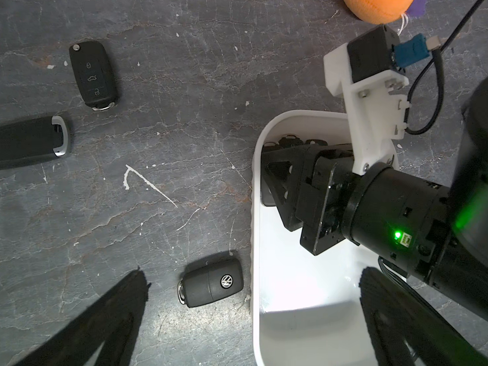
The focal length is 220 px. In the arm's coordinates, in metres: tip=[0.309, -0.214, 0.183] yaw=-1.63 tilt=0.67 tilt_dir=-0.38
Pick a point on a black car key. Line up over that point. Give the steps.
Black car key: pixel (87, 54)
Where the gripper would land: (218, 230)
Offset right in the image ≈ -0.142 m
Offset up in the image ≈ 0.174 m
Image right, in the arm's axes = (cos(yaw), sin(yaw)) = (cos(-1.63), sin(-1.63)) = (-0.059, -0.998)
Image up, in the arm's axes = (-sin(yaw), cos(yaw)) = (0.998, -0.059)
Move = offset right · image right + offset up · image up = -0.142 · (-0.059, -0.998) + 0.174 · (0.998, -0.059) = (0.182, 0.131) m
New position = tip + move = (0.309, -0.214) + (0.182, 0.131) = (0.491, -0.083) m
Distance to move = √(0.182² + 0.131²) = 0.224 m
Already lined up (within 0.02 m)? 0.224 ≥ 0.02, so no
